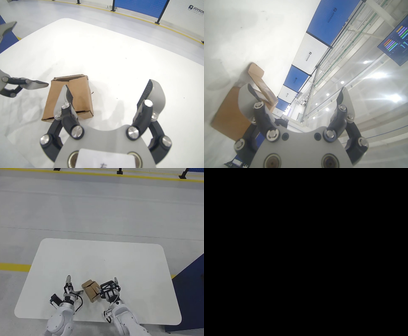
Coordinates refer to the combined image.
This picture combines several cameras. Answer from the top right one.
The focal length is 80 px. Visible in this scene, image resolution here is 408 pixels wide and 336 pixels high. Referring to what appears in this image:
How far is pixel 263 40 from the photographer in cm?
14.2

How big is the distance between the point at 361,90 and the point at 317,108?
134.48 inches

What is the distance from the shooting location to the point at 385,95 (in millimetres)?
3428

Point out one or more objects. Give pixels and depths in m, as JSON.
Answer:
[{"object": "brown carton", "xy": [228, 114], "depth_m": 0.123}]

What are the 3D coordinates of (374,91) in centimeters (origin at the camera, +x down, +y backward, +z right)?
(42.9, -387.3, 378.0)

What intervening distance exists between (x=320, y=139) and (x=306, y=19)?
40.3cm

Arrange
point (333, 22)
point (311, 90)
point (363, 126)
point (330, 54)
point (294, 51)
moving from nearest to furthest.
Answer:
point (294, 51) < point (333, 22) < point (363, 126) < point (330, 54) < point (311, 90)

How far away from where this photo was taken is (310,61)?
3.231 meters

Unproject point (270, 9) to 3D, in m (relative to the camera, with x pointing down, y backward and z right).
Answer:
(-0.119, -0.114, -0.052)

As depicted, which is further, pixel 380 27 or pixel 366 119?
pixel 366 119

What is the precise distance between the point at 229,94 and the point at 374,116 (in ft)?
20.533

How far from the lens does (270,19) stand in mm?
126

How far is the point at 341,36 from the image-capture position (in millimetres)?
5037

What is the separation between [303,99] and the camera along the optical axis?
24.856 feet

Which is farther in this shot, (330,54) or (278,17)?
(330,54)

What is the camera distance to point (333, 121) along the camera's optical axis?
7.5 cm

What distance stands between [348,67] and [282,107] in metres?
5.555

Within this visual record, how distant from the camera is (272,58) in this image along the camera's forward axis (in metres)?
0.222
